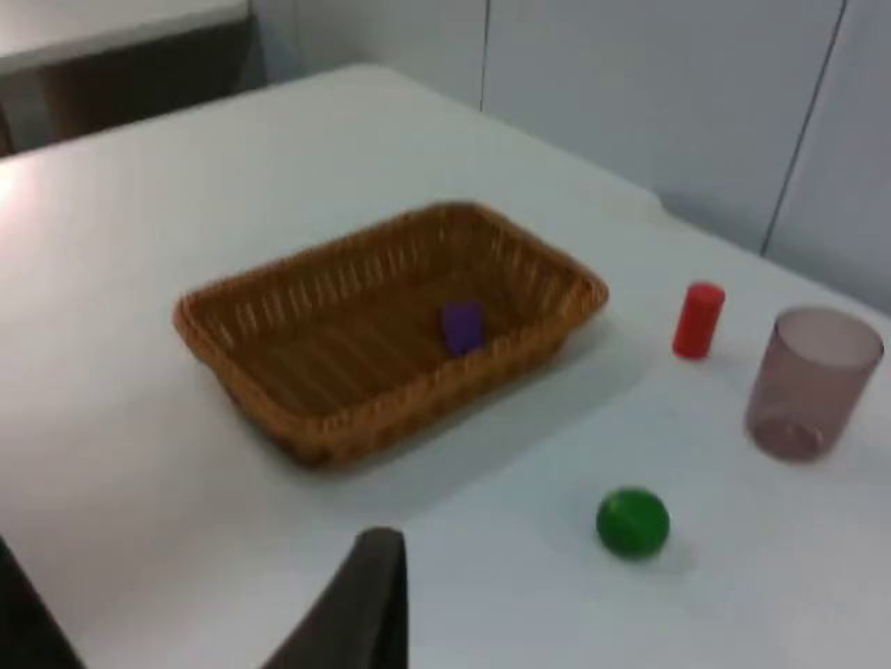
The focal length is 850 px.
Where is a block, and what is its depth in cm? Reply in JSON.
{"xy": [462, 328], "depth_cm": 67.2}
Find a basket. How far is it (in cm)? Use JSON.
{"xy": [266, 349], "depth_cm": 67.5}
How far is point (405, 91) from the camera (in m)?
1.124
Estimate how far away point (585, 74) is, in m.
0.940
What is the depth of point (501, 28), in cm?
100.5
